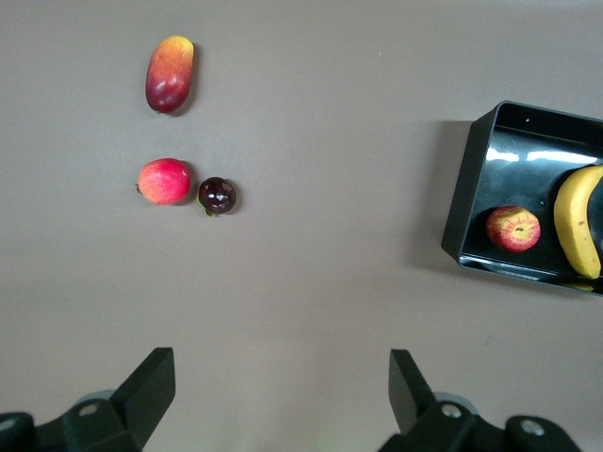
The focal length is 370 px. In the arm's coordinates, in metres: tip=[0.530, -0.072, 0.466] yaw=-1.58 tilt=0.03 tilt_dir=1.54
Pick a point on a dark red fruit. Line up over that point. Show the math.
Dark red fruit: pixel (217, 197)
Spot straight below the gripper: (307, 242)
Gap right in the picture: about -0.140 m
Gap up in the picture: about 0.080 m
Picture right, in the arm's axes = (cos(yaw), sin(yaw)) = (cos(-1.58), sin(-1.58)) = (-0.009, -1.000)
Picture up, in the arm's axes = (-sin(yaw), cos(yaw)) = (1.000, -0.009)
Move = gap right * picture right + gap up * picture up = -0.140 * (-0.009, -1.000) + 0.080 * (1.000, -0.009) = (0.081, 0.139) m
Target = tip + move = (0.530, -0.072) + (0.081, 0.139) = (0.611, 0.067) m
Length of the move = sqrt(0.081^2 + 0.139^2) = 0.161 m
Lined up before moving (within 0.02 m)? 0.161 >= 0.02, so no
